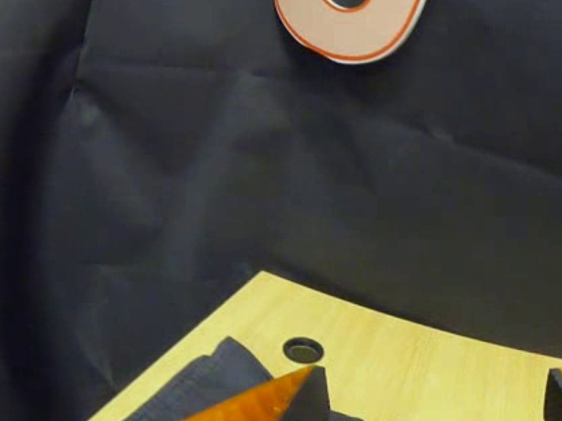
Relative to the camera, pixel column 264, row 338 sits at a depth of 62.8cm.
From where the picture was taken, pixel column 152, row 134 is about 73.5cm away.
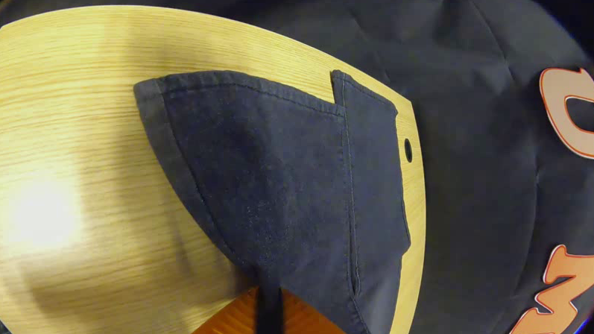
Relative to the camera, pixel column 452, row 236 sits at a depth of 60.9cm.
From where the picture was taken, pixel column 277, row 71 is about 22.9cm away.
